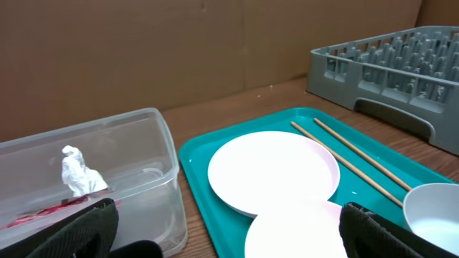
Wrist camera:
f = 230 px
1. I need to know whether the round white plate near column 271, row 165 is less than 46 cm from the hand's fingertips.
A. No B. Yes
B
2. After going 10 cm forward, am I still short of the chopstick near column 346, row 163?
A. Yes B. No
A
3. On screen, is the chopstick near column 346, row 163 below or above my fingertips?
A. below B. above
B
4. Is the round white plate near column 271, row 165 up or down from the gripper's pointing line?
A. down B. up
A
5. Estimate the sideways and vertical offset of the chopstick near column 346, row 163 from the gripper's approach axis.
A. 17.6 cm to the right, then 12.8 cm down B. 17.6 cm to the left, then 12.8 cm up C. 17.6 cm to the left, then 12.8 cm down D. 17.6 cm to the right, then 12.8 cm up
A
